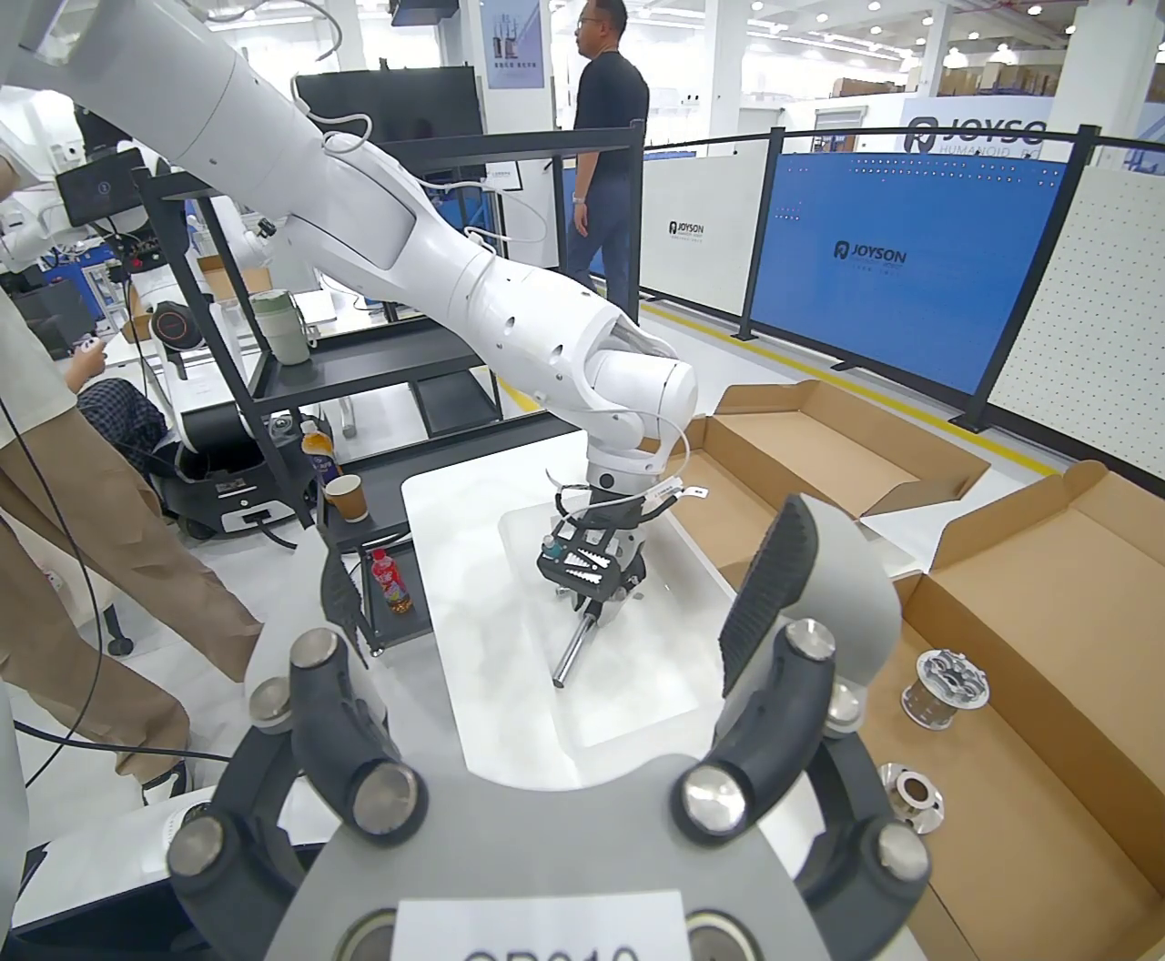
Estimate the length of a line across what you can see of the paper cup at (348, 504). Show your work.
Actual size ≈ 11.9 cm
Endpoints: (339, 477), (354, 522)
Size in pixels = √((354 − 339)² + (522 − 477)²) = 47 px
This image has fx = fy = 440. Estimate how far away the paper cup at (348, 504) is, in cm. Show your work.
Depth = focal length × actual size ÷ size in pixels = 440 × 11.9 ÷ 47 = 111.4 cm
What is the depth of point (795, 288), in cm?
250.6
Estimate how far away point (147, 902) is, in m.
0.49
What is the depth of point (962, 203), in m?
1.67
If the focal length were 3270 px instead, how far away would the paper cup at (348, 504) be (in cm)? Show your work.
Depth = focal length × actual size ÷ size in pixels = 3270 × 11.9 ÷ 47 = 827.9 cm
